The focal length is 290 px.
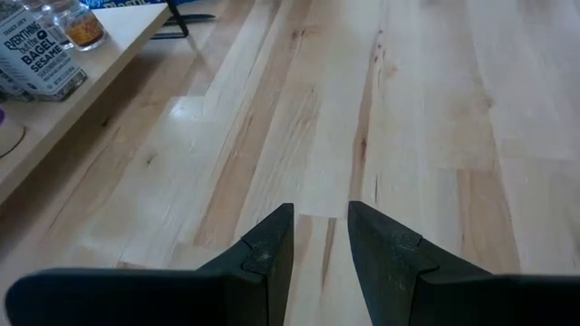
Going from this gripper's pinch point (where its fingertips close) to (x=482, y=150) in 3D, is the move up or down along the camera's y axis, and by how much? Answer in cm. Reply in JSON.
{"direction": "up", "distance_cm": 3.0}

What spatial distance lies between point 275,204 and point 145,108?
0.209 metres

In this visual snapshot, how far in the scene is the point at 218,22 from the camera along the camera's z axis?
16.13 inches

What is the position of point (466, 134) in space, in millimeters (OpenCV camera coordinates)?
(132, -23, 221)

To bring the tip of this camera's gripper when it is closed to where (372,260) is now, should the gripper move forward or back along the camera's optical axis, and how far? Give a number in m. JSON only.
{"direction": "back", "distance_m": 0.028}

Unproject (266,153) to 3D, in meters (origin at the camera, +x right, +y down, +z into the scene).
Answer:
(-0.022, -0.010, 0.252)

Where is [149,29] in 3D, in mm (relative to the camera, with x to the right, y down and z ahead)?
(-174, -165, 353)

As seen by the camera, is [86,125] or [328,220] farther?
[86,125]

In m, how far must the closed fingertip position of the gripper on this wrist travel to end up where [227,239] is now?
0.123

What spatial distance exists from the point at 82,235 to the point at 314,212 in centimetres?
19.6

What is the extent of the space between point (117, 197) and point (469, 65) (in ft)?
1.104

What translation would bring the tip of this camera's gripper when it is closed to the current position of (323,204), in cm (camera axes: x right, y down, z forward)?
(1.3, 0.9, 10.3)

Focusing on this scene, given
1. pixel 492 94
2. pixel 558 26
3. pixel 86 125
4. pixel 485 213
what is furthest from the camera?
pixel 86 125

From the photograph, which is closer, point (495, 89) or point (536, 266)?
point (536, 266)

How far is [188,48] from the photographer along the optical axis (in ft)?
1.265

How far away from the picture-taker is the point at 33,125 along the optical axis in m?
0.279

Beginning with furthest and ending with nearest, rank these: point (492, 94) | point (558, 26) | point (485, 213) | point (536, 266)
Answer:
point (558, 26), point (492, 94), point (485, 213), point (536, 266)

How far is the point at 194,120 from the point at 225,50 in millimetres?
119

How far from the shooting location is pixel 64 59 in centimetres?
28.3

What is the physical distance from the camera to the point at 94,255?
0.751 ft

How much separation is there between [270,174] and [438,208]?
0.124 metres

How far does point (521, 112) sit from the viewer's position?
0.221m

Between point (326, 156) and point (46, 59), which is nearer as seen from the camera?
point (326, 156)

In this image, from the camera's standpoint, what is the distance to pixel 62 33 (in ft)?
1.095

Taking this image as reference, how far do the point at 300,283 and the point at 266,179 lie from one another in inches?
3.37

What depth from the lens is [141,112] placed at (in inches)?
12.81

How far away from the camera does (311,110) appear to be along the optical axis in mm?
271
